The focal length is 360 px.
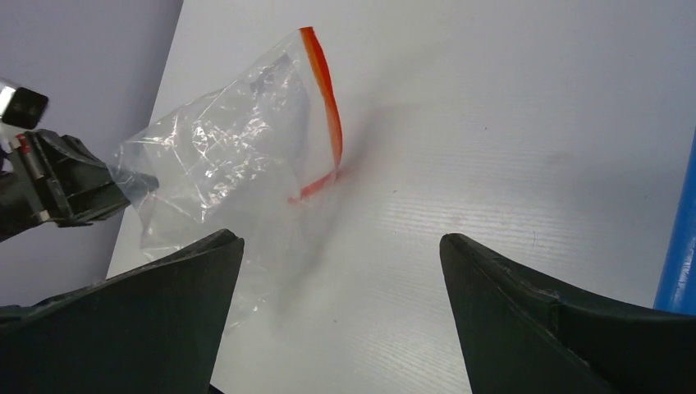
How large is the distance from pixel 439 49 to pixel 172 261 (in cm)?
39.7

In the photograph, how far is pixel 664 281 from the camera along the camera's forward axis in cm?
17.6

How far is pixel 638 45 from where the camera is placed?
30.3 centimetres

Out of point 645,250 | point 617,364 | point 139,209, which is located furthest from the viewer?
point 139,209

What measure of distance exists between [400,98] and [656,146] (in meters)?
0.25

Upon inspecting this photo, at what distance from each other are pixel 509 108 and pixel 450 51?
10.3cm

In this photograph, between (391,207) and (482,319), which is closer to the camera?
(482,319)

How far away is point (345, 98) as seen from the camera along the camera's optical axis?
475mm

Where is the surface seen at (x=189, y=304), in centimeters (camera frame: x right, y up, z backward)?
(-4.4, -3.1, -9.9)

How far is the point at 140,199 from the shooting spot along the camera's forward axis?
0.39 m

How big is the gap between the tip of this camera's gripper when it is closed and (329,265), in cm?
28.9

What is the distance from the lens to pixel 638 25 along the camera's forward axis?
306mm

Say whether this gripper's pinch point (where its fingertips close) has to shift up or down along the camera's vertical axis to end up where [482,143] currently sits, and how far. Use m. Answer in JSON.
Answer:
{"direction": "up", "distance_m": 0.072}

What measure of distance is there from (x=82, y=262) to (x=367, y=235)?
0.66m

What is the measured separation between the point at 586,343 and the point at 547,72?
351mm

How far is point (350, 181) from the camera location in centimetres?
44.0

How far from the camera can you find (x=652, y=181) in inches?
10.98

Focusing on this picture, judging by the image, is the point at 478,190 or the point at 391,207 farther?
the point at 391,207

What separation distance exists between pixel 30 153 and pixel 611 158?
1.758ft

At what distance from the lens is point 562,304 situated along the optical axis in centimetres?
7.0

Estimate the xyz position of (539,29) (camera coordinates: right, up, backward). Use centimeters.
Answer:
(19.5, 16.7, -35.2)

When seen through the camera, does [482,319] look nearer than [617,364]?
No

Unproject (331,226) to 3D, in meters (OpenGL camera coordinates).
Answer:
(-0.016, -0.039, -0.441)

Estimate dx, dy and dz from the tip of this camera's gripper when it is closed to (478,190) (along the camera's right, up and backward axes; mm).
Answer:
(135, 24, -203)

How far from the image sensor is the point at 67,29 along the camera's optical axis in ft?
2.20

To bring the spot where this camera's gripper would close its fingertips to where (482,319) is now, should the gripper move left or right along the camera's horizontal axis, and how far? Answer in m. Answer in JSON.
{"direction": "right", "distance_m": 0.043}

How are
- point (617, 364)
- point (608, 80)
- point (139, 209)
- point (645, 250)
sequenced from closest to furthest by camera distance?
point (617, 364) → point (645, 250) → point (608, 80) → point (139, 209)
